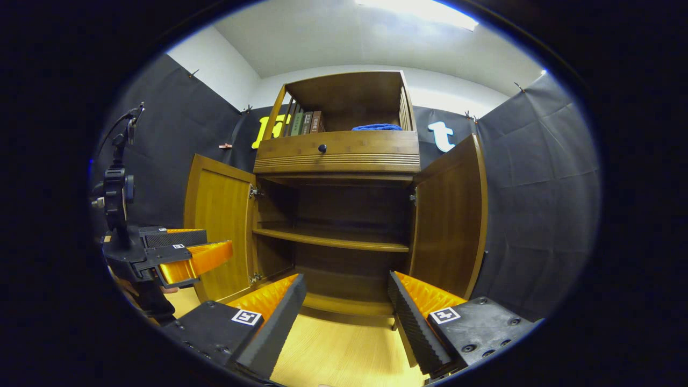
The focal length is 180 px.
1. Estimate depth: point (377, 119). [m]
about 0.886 m
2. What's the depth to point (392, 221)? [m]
about 0.742 m
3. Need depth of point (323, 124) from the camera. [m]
about 0.937 m
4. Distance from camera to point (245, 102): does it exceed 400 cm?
no
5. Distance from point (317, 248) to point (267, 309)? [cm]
about 74.5 cm
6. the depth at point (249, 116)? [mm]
about 1096 mm
